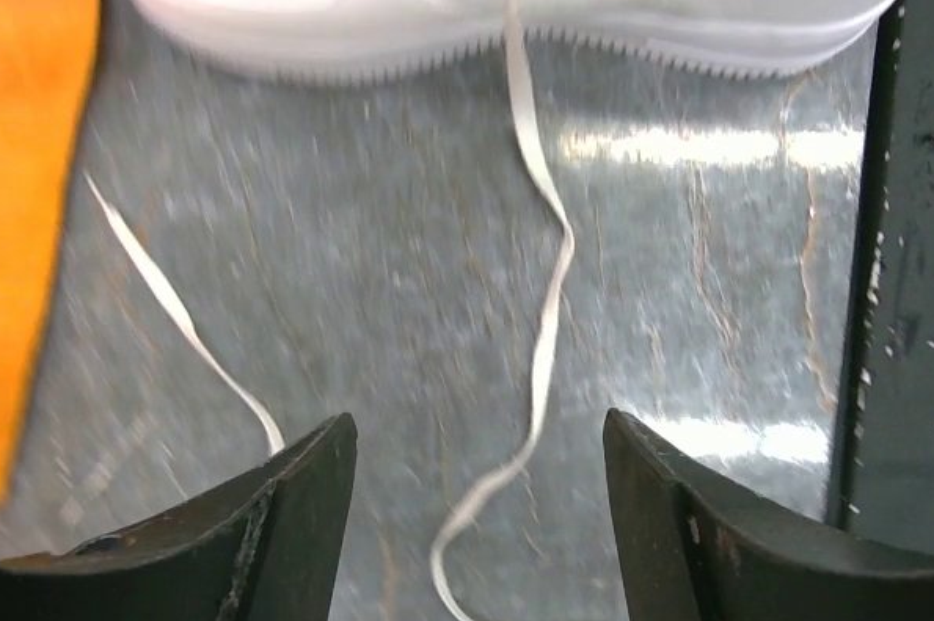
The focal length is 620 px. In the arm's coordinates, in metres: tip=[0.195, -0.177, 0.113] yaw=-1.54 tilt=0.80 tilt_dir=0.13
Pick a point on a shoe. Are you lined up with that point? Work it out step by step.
Shoe: pixel (311, 27)
Spot straight below the gripper: (507, 374)
Offset right in the picture ≈ -0.064 m
Offset up in the picture ≈ 0.124 m
Picture right, in the arm's axes = (cos(yaw), sin(yaw)) = (cos(-1.54), sin(-1.54)) = (0.031, -1.000)
Picture up, in the arm's axes = (-sin(yaw), cos(yaw)) = (1.000, 0.031)
Move = offset right * picture right + offset up * picture up = -0.064 * (0.031, -1.000) + 0.124 * (1.000, 0.031) = (0.122, 0.068) m
New position = tip + move = (0.195, -0.177) + (0.122, 0.068) = (0.317, -0.109) m
Distance to move = sqrt(0.122^2 + 0.068^2) = 0.140 m
Lined up (within 0.02 m)? 0.140 >= 0.02, so no
